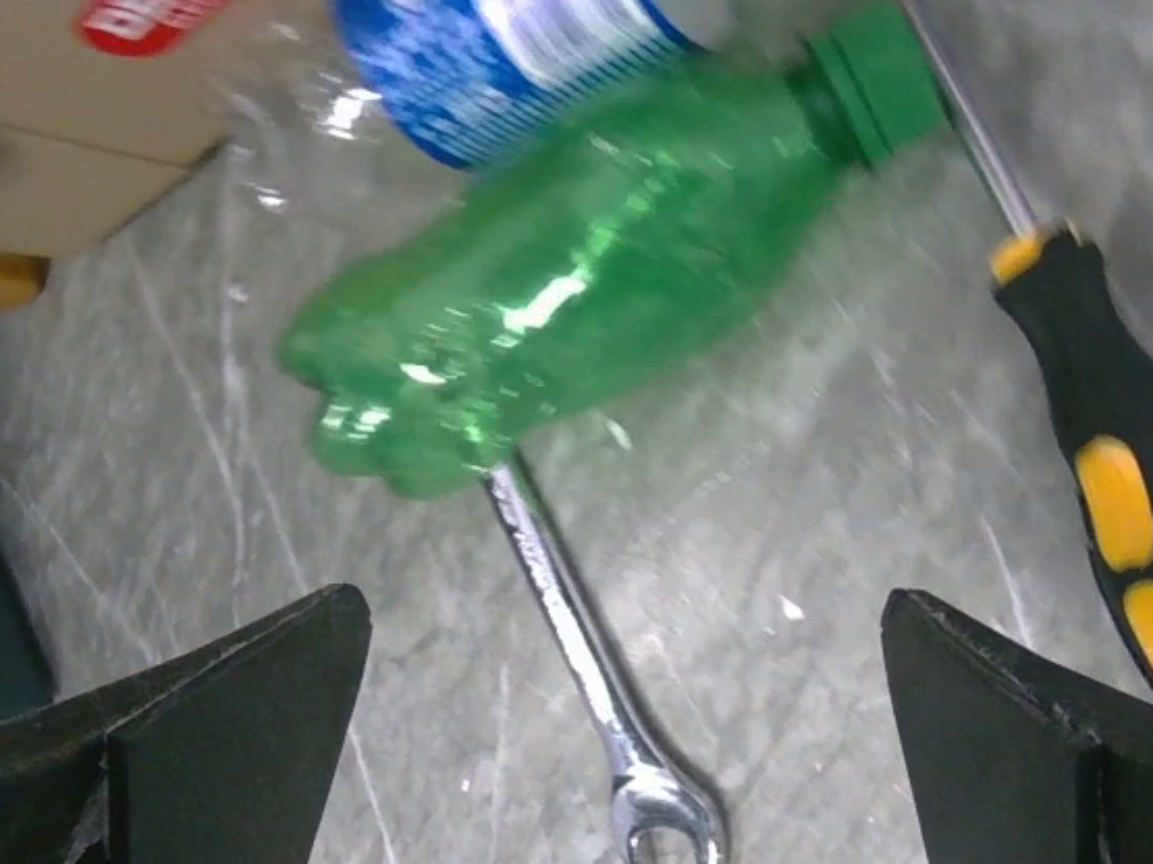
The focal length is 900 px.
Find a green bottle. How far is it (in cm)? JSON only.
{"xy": [609, 254], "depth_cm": 18.9}
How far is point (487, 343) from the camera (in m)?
0.20
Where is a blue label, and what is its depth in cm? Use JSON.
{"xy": [476, 67], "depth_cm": 20.4}
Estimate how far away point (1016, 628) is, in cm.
19.2
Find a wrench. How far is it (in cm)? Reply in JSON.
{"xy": [659, 798], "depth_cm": 24.0}
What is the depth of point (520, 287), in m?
0.19
